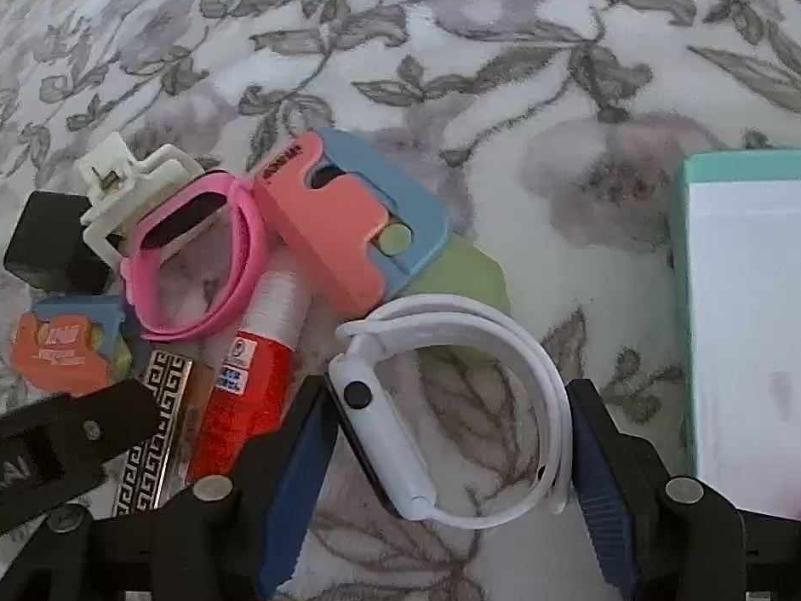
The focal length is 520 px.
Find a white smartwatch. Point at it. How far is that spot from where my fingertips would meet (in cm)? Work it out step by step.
Where the fingertips would meet: at (445, 393), depth ≈ 12.9 cm
White smartwatch: at (406, 324), depth ≈ 12.2 cm
Ahead = object depth - fingertip depth = 12.2 - 12.9 = -0.7 cm
Right of the fingertips ≈ -0.9 cm
Down from the fingertips ≈ -1.9 cm
Total distance = √(ahead² + right² + down²) = √((-0.7)² + (-0.9)² + (-1.9)²) = 2.2 cm
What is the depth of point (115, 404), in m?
0.121
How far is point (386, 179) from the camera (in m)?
0.167
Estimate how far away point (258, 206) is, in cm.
17.2
